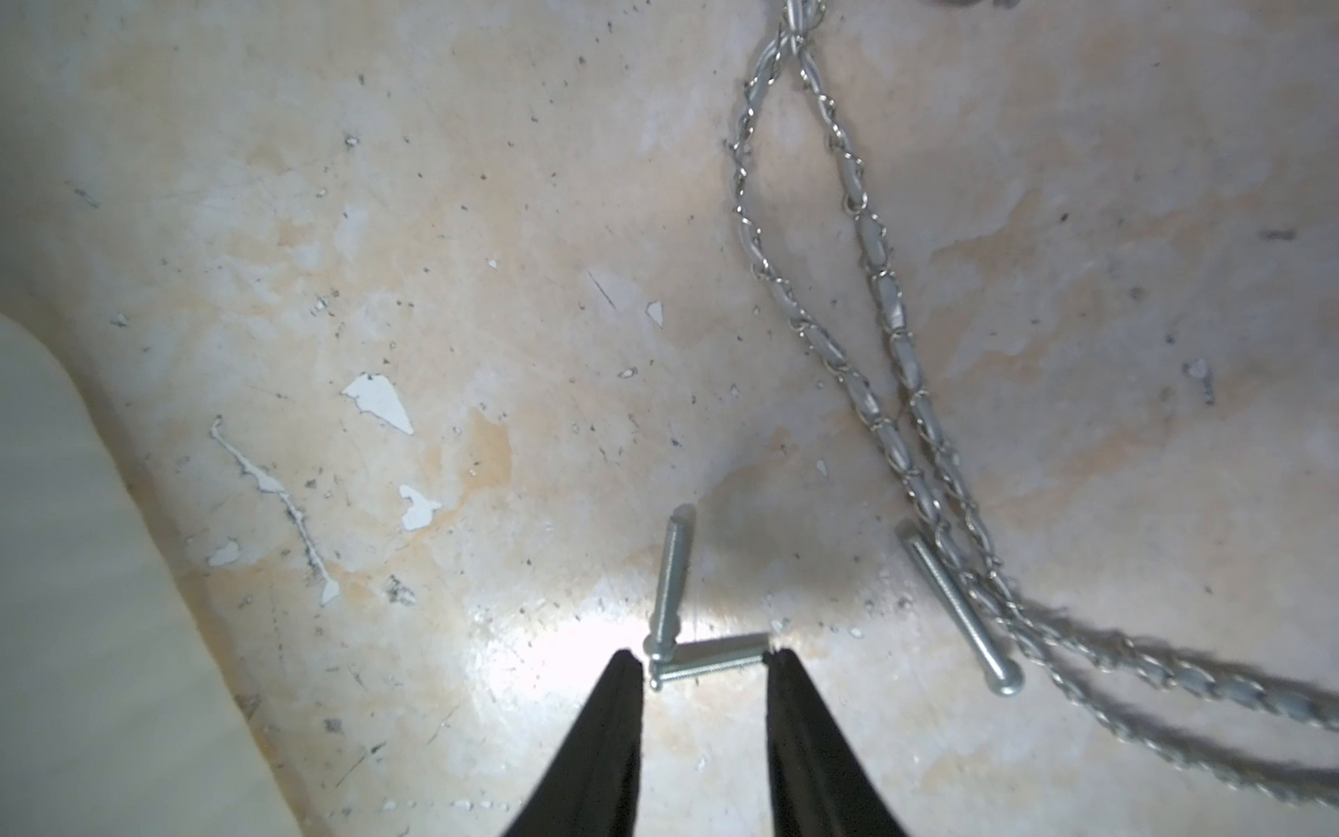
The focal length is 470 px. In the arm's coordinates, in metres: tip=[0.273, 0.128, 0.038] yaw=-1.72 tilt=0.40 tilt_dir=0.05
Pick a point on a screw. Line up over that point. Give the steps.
Screw: pixel (657, 646)
Spot straight below the gripper: (687, 612)
Offset right in the picture ≈ -0.008 m
Offset up in the picture ≈ -0.008 m
Picture right, in the arm's axes = (cos(yaw), sin(yaw)) = (cos(-1.72), sin(-1.72)) = (-0.149, -0.989)
Picture up, in the arm's axes = (-sin(yaw), cos(yaw)) = (0.989, -0.149)
Move = offset right * picture right + offset up * picture up = -0.008 * (-0.149, -0.989) + (-0.008) * (0.989, -0.149) = (-0.007, 0.009) m
Goal = tip + move = (0.273, 0.128) + (-0.007, 0.009) = (0.266, 0.137) m
Length of the move = sqrt((-0.007)^2 + 0.009^2) = 0.011 m
Lined up to begin with (within 0.02 m)? 0.011 < 0.02, so yes
